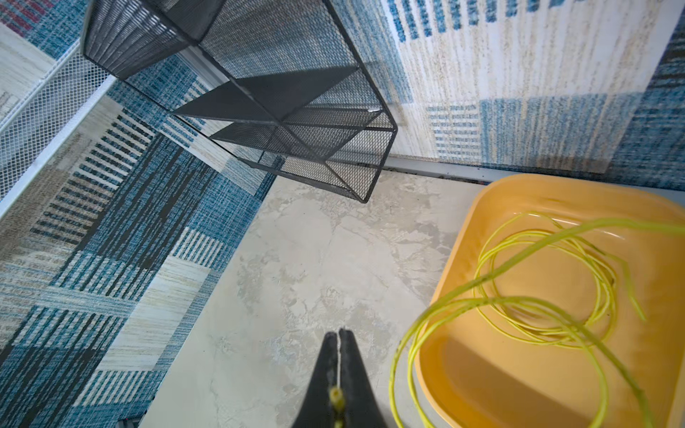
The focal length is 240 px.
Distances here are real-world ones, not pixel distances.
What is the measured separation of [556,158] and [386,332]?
0.30 meters

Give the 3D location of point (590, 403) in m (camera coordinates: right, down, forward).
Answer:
(0.224, 0.160, 0.214)

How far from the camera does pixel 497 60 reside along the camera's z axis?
9.66 inches

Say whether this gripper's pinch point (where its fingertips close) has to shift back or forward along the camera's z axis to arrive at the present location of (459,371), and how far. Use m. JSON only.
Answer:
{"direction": "forward", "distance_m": 0.175}

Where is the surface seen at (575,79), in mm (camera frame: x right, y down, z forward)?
(222, -116, 226)

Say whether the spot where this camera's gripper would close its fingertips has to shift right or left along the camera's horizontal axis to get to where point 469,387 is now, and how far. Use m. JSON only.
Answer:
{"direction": "right", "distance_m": 0.142}

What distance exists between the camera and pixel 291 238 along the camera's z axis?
50.9 centimetres

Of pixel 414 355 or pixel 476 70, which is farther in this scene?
pixel 476 70

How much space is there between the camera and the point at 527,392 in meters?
0.24

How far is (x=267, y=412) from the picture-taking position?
374 mm

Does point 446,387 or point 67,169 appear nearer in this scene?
point 446,387

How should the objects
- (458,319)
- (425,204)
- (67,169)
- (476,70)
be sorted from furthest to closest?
(67,169) > (425,204) > (458,319) > (476,70)

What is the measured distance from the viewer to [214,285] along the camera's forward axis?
2.143 ft

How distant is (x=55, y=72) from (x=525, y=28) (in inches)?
23.57

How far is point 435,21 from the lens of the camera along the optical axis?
0.24 m

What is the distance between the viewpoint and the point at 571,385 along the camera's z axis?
225 mm

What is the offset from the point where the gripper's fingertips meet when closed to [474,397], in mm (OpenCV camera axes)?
(144, 133, 159)

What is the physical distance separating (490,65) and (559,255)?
20.9cm

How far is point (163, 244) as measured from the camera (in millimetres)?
544

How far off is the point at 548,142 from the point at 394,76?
0.20 m

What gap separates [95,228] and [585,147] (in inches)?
30.39

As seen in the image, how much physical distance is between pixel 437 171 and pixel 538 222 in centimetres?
16.2

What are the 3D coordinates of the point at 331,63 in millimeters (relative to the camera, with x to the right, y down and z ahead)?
(-11, -199, 347)

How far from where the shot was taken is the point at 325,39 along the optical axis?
321 millimetres

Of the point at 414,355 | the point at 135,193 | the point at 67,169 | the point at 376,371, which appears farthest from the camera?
the point at 135,193

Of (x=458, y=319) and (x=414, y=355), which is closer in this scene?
(x=414, y=355)

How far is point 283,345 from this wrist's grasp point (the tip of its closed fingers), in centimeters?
36.6
